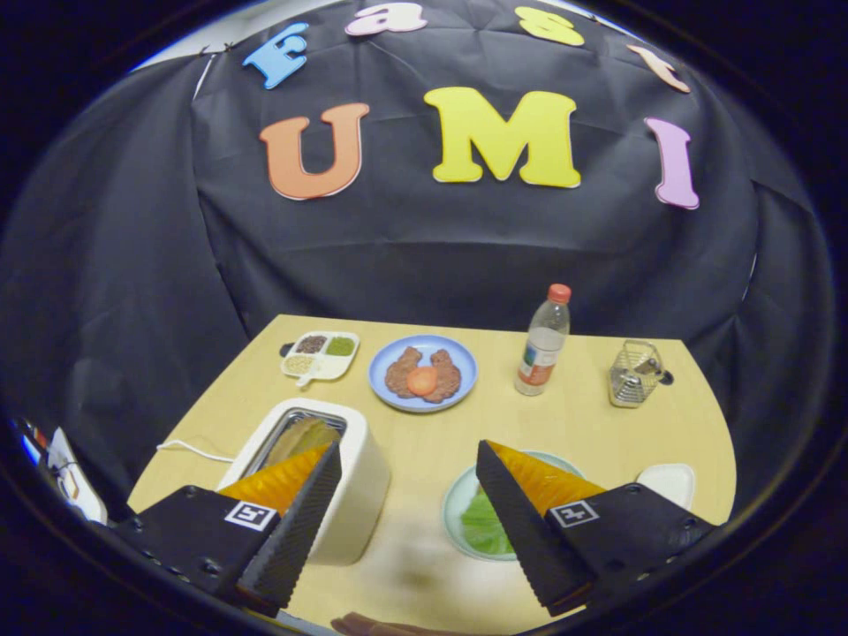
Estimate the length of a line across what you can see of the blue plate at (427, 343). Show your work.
True span ≈ 20.6 cm
Opposite edges: (368, 374), (476, 374)
Apparent span = 476 − 368 = 108 px
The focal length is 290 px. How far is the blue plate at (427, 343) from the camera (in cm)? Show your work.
Distance from the camera = focal length × true span / apparent span = 290 × 20.6 / 108 = 55.3 cm
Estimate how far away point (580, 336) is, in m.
0.61
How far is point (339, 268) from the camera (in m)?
0.76
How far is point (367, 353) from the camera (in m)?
0.63
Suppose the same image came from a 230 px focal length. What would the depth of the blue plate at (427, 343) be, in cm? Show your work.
Distance from the camera = focal length × true span / apparent span = 230 × 20.6 / 108 = 43.9 cm
